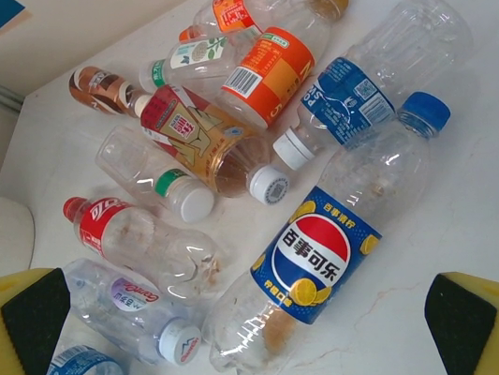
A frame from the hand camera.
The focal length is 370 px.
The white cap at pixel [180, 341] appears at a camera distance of 11.5 inches.
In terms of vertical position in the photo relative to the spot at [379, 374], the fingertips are further up.
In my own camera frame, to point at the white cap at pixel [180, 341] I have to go down.
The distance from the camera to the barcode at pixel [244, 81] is 12.8 inches.
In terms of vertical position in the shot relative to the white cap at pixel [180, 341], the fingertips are further up.
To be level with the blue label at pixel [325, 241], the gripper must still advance 4.6 inches.
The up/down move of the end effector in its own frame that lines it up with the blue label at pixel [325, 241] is 3.2 inches down.
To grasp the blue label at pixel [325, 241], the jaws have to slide right.
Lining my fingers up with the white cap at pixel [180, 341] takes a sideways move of 2.0 inches to the left.
